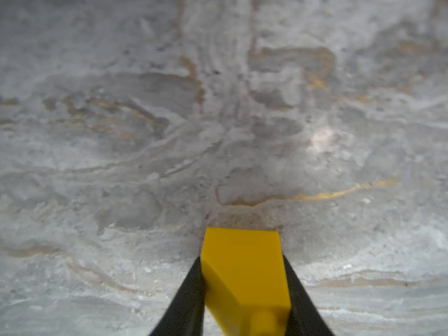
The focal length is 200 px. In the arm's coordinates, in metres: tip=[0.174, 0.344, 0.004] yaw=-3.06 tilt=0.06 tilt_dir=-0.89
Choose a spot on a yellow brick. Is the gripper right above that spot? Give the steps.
Yellow brick: at (243, 287)
Going straight down, the gripper lands at: (243, 267)
Gap right in the picture: about 0.001 m
Gap up in the picture: about 0.016 m, ignoring height (the point only appears below the landing spot because of the viewpoint)
Picture right, in the arm's axes = (cos(yaw), sin(yaw)) = (cos(-3.06), sin(-3.06)) = (-0.997, -0.082)
Picture up, in the arm's axes = (-sin(yaw), cos(yaw)) = (0.082, -0.997)
Move = gap right * picture right + gap up * picture up = 0.001 * (-0.997, -0.082) + 0.016 * (0.082, -0.997) = (0.000, -0.016) m
Goal = tip + move = (0.174, 0.344) + (0.000, -0.016) = (0.174, 0.328) m
Distance to move = sqrt(0.000^2 + (-0.016)^2) = 0.016 m
Lined up (within 0.02 m)? 0.016 < 0.02, so yes
